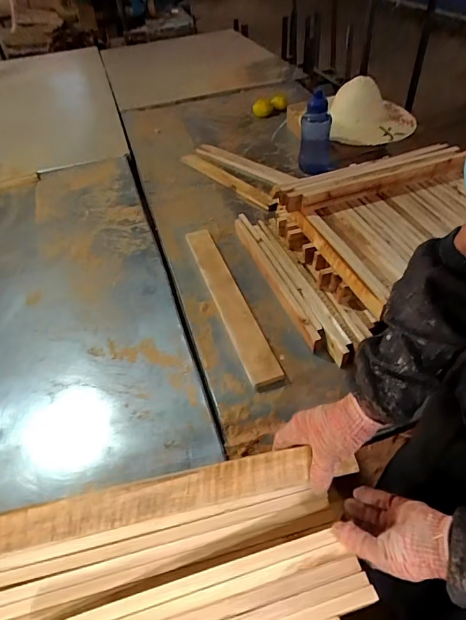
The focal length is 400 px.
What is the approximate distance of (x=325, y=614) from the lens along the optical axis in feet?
1.628

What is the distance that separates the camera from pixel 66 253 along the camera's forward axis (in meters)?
1.096

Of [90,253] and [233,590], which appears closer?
[233,590]

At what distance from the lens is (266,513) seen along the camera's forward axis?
1.903ft

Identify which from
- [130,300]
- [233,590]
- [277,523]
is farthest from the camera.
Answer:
[130,300]

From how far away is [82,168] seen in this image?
4.757ft

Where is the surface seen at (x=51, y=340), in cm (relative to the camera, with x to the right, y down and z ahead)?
(-41.4, 6.9, 90.2)

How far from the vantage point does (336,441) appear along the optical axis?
50.6 centimetres

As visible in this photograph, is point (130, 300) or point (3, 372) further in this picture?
point (130, 300)

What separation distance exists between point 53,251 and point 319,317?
736 mm

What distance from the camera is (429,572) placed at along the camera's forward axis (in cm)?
43.8

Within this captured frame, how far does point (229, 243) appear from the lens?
115.8 cm

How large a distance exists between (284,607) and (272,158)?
1.366 m

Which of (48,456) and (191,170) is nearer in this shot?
(48,456)

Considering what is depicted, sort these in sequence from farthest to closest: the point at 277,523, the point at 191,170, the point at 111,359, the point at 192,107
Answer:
the point at 192,107 > the point at 191,170 > the point at 111,359 > the point at 277,523

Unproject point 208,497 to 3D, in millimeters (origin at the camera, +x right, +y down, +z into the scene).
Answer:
(-33, 250, 528)

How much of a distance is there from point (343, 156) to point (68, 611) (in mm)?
1463

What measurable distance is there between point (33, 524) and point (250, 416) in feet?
1.261

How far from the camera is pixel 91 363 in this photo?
2.786 feet

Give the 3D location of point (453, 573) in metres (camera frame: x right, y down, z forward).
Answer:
(0.224, 0.269, 0.403)

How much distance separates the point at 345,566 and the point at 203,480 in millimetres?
220

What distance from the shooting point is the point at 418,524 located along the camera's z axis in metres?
0.456

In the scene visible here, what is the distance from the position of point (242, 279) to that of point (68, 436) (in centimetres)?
53.0
